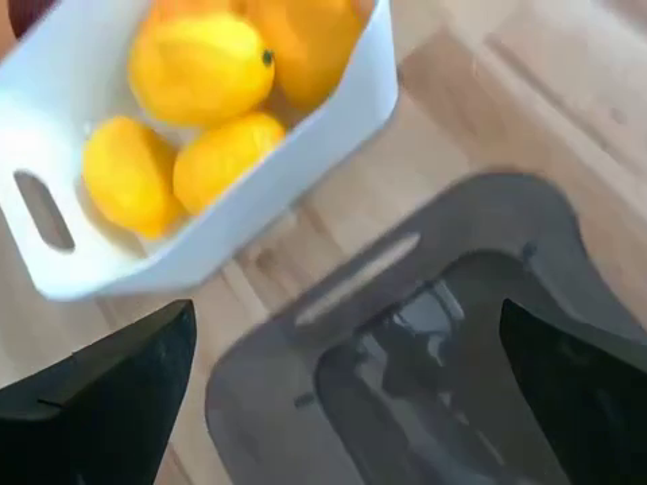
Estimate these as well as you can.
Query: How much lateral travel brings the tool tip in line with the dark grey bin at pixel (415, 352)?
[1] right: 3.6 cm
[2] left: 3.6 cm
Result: [1]
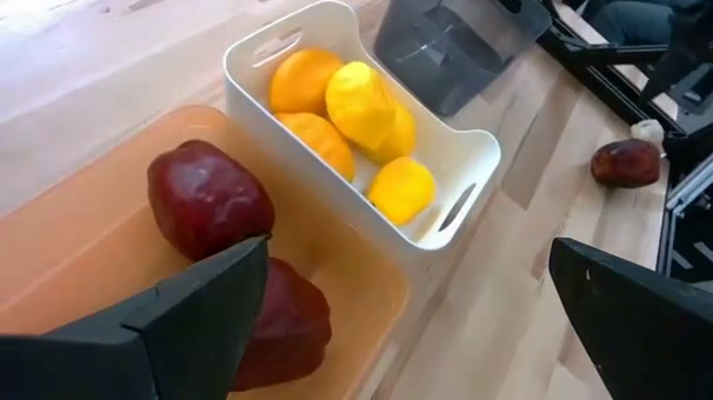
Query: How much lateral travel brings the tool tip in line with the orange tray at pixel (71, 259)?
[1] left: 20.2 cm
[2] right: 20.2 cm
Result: [1]
